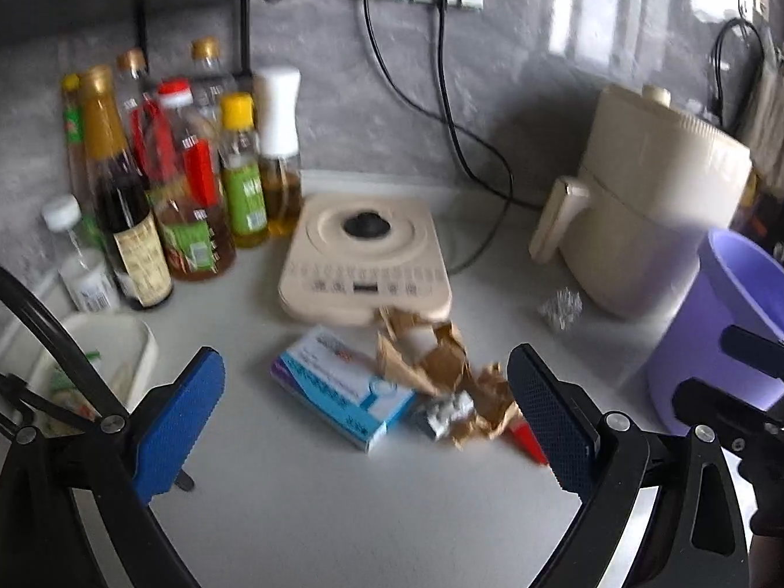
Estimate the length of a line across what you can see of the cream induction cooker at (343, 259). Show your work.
Real size: about 17.0 cm
Edge pixels: (288, 256), (444, 265)
Size in pixels = sqrt((444 - 288)^2 + (265 - 256)^2) = 156 px
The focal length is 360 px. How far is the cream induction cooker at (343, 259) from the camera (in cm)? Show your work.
Depth = focal length * real size / size in pixels = 360 * 17.0 / 156 = 39.2 cm
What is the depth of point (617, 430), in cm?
5.9
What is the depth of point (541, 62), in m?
0.39
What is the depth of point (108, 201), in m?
0.26
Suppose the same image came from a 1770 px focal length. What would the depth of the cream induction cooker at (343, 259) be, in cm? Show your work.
Depth = focal length * real size / size in pixels = 1770 * 17.0 / 156 = 192.9 cm
